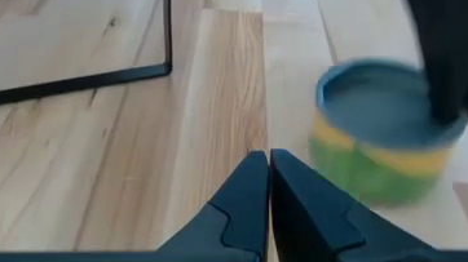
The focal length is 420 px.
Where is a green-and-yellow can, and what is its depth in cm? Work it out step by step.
Pixel: (382, 145)
Edge pixels: (317, 99), (447, 164)
Apparent span = sqrt((447 - 317)^2 + (164 - 99)^2) = 145 px
Physical span ≈ 6.3 cm
Depth = focal length * physical span / apparent span = 420 * 6.3 / 145 = 18.2 cm
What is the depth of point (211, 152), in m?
0.200
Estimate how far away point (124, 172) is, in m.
0.188
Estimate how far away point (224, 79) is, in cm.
24.4
